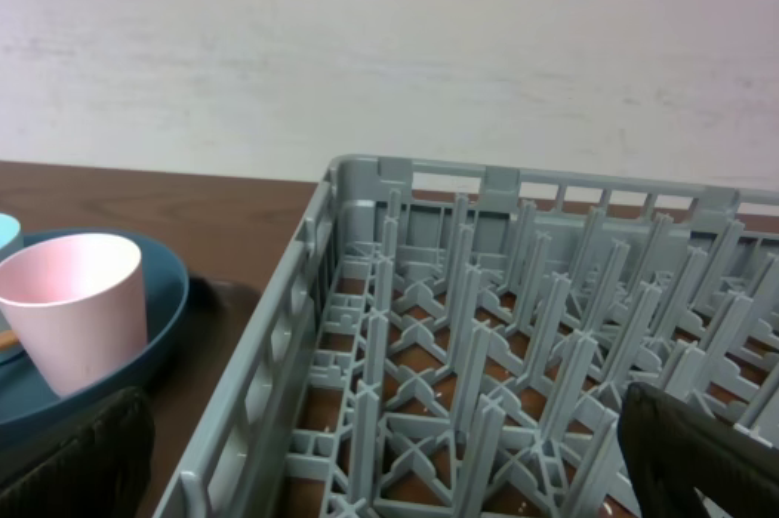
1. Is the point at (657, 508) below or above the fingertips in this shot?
below
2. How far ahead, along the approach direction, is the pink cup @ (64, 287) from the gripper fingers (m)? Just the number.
0.185
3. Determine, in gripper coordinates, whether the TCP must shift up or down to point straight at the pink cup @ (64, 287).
down
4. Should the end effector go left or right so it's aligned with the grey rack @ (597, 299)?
right
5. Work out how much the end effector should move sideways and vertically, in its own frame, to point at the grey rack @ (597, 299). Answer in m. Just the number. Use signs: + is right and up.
0.166, -0.112
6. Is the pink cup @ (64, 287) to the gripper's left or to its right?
left
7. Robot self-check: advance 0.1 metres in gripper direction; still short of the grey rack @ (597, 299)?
yes
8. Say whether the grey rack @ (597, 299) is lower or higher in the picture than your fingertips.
higher
